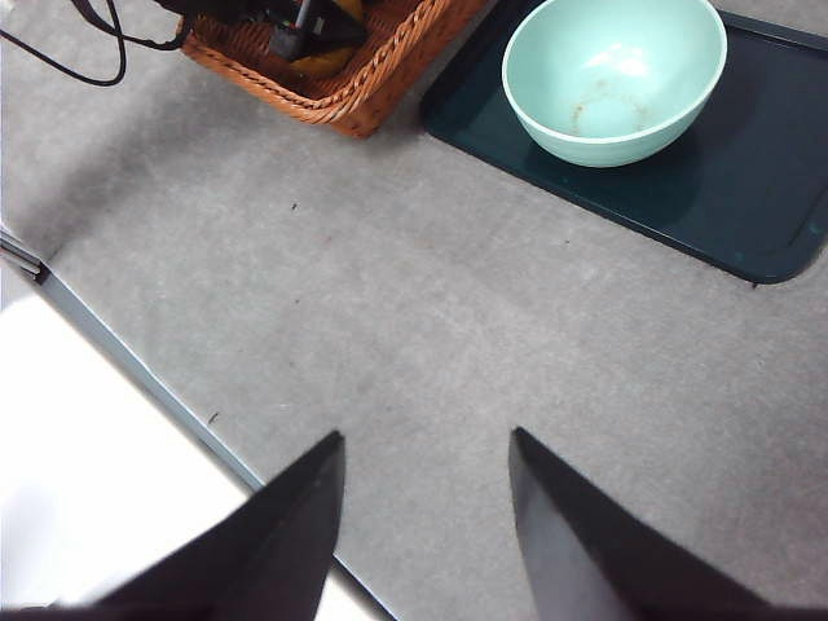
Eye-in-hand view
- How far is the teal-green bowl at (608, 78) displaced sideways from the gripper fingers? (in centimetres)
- right by 12.0 cm
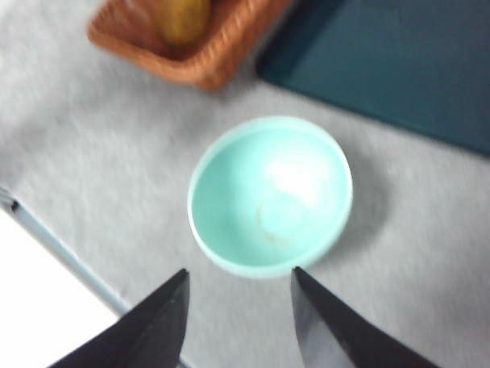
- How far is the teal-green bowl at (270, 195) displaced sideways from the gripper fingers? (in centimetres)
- right by 2.7 cm
